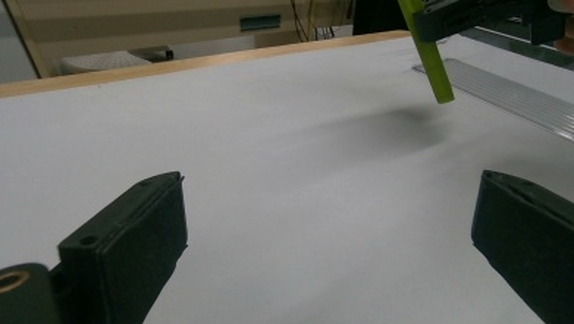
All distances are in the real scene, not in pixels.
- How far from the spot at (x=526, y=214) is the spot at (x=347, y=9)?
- 186.2 cm
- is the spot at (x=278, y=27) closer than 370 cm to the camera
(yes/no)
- yes
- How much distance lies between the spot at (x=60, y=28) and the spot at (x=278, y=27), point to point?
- 90.0 cm
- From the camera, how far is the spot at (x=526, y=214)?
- 7.5 cm
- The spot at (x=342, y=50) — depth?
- 48.9 cm
